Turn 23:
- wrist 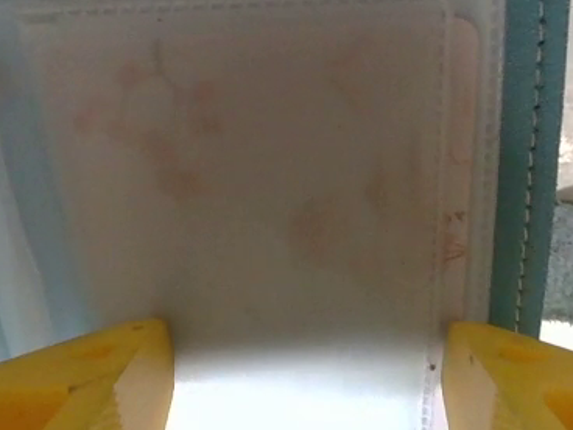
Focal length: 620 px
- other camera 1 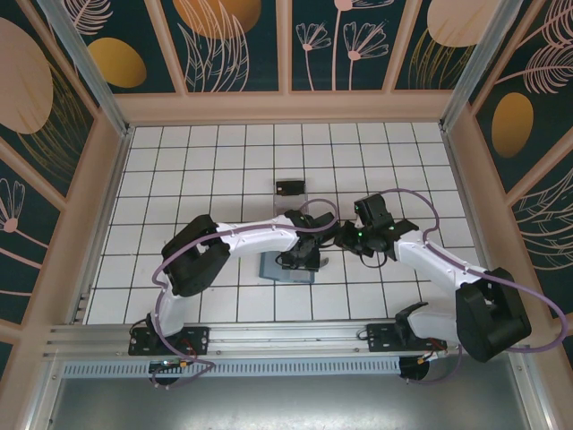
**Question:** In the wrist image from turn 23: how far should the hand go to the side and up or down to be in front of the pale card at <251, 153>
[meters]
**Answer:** 0.007 m left and 0.032 m up to line up with the pale card at <251, 153>.

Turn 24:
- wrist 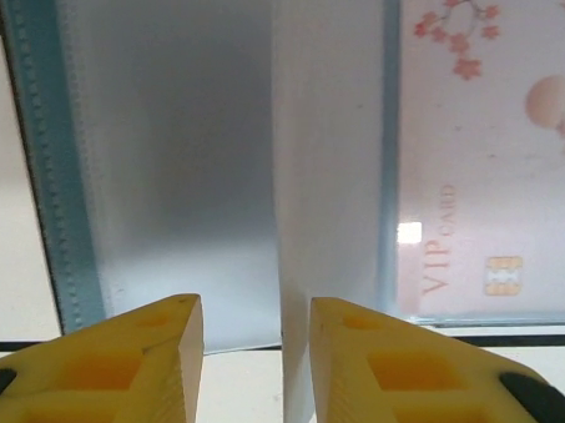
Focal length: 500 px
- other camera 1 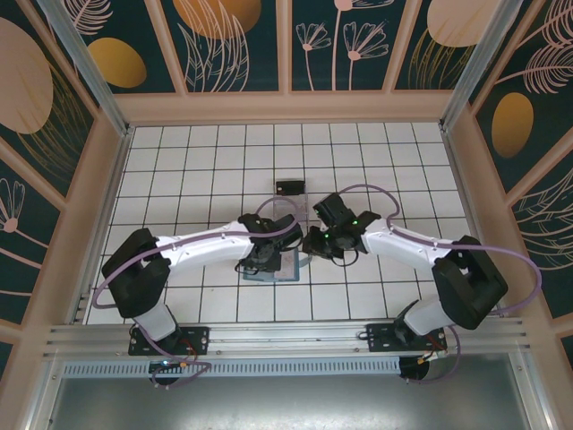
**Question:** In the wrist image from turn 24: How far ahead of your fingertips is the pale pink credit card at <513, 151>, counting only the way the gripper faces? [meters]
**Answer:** Close to 0.038 m.

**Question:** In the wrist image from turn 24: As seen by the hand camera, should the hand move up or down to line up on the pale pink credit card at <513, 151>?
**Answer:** Up, in the camera frame.

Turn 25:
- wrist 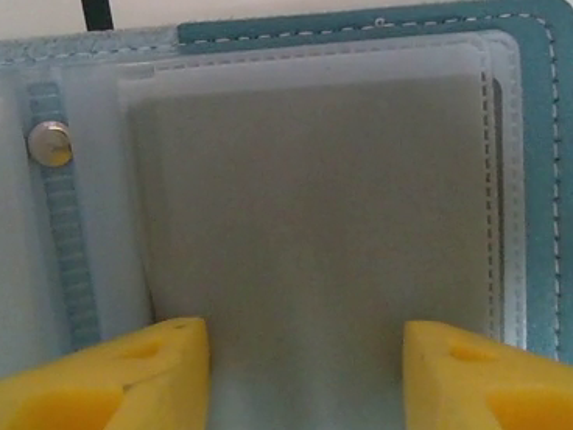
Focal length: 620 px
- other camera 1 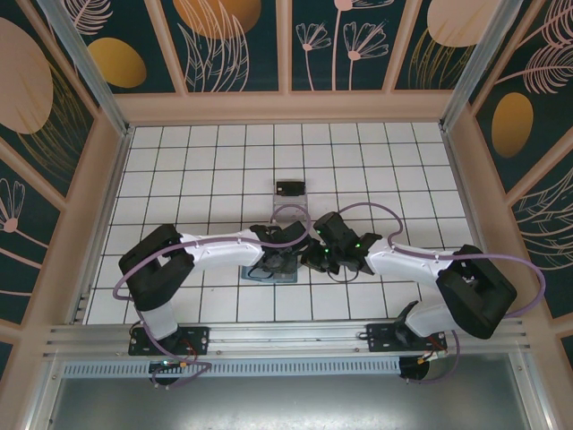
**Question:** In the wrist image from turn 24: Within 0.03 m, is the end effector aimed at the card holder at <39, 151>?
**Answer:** No.

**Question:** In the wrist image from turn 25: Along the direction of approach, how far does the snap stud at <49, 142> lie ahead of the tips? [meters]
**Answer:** The snap stud at <49, 142>: 0.008 m.

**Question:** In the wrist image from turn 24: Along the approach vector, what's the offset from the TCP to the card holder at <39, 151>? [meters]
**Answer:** It's 0.055 m.

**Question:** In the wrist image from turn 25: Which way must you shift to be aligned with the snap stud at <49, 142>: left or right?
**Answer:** Confirmed: left.

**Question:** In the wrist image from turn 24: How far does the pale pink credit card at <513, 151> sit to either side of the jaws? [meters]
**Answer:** I'd say 0.063 m right.

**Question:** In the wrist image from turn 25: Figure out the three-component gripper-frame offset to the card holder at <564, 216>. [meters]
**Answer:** It needs 0.040 m right, 0.017 m up and 0.011 m forward.

